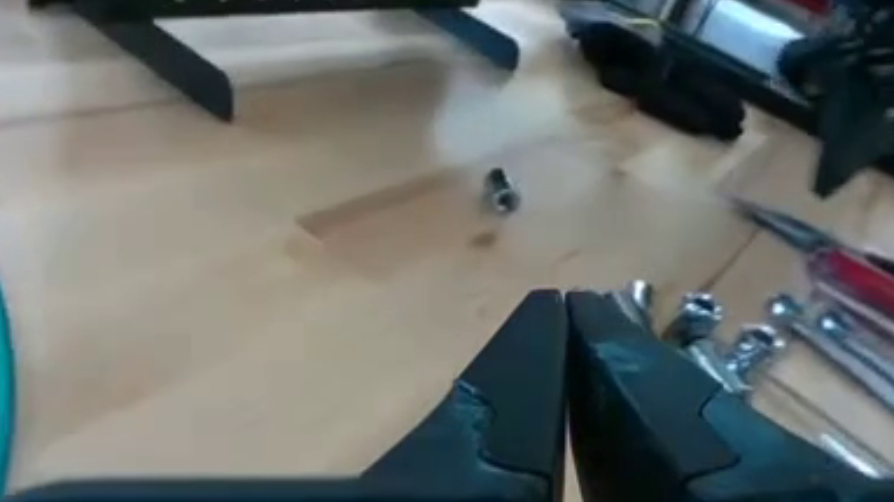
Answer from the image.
(1) If a tool sits on the left side of the screwdriver at (885, 281) in the camera's view and pushes it sideways, will the screwdriver at (885, 281) move away from the gripper?
Solution: yes
(2) In the camera view, is neither 'the gripper is right of the sockets at (757, 346)' nor 'the sockets at (757, 346) is left of the gripper' false?
Solution: no
(3) If you had to point to where the screwdriver at (885, 281) is, would you point left or right of centre?
Solution: right
